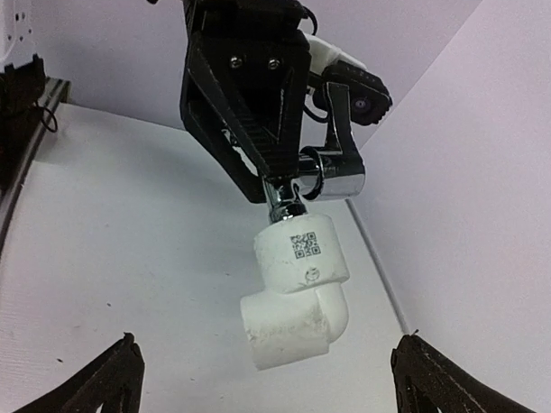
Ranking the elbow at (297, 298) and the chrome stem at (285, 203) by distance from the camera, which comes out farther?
The chrome stem, it's more distant.
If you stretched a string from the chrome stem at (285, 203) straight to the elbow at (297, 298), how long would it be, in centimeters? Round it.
They're about 4 centimeters apart.
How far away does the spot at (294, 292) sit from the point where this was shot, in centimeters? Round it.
Roughly 12 centimeters from the viewpoint.
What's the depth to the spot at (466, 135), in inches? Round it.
That's 23 inches.
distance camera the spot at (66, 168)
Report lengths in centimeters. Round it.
That's 42 centimeters.
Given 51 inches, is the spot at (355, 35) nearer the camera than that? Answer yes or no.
Yes.
